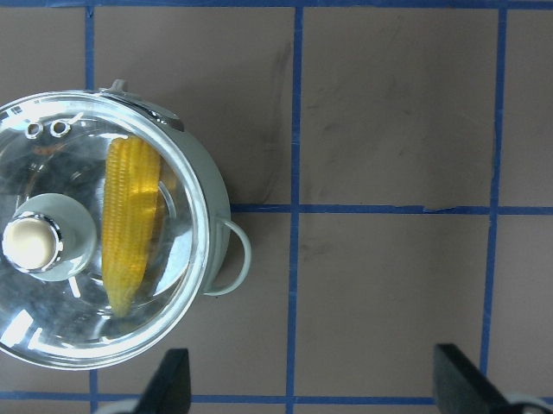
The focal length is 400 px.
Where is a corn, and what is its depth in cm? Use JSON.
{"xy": [133, 163], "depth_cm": 35.6}
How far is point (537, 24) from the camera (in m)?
0.455
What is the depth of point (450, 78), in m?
0.461
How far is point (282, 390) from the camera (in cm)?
49.1
